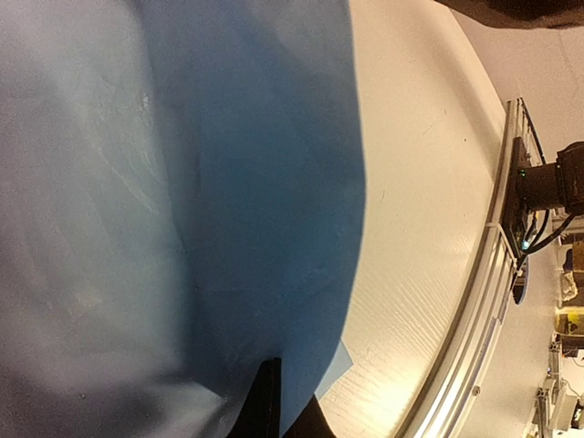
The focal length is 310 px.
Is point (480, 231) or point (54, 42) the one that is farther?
point (480, 231)

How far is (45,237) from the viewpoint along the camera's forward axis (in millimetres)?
101

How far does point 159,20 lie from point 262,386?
171 millimetres

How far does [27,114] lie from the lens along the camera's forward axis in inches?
3.87

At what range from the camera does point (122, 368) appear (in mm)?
111

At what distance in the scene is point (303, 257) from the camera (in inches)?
6.57

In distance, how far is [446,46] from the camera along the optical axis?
0.316 meters

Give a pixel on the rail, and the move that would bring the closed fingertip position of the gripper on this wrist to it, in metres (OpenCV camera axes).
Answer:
(474, 301), offset (0.188, 0.035, 0.165)

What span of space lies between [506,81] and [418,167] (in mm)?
371

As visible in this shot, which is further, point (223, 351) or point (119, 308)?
point (223, 351)

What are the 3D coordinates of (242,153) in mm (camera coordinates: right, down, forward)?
(-21, -30, 153)

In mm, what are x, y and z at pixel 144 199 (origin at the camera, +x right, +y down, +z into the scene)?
(-61, -6, 126)

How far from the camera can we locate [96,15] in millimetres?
116

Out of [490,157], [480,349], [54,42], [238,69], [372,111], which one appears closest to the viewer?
[54,42]

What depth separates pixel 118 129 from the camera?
0.122m

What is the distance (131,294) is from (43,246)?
43 mm

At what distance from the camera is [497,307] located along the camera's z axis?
0.285 metres

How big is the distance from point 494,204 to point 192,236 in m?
0.351
